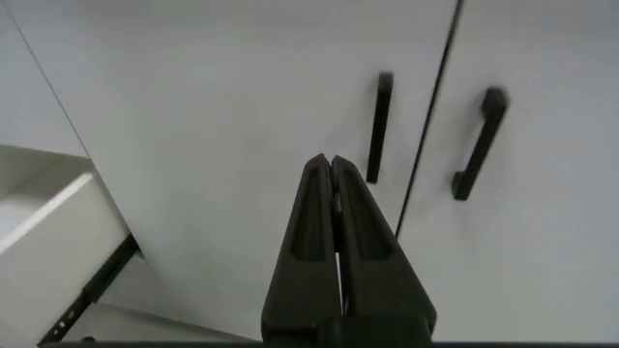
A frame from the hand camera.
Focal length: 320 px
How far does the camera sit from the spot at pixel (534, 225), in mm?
327 mm, roughly.
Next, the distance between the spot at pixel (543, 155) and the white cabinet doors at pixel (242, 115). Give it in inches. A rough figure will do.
The distance is about 11 in.
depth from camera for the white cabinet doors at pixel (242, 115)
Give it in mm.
It's about 310 mm away.
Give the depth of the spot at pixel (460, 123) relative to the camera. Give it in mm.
273 mm or so.
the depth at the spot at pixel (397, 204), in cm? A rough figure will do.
Somewhere near 34 cm.
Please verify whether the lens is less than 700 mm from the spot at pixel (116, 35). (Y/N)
Y
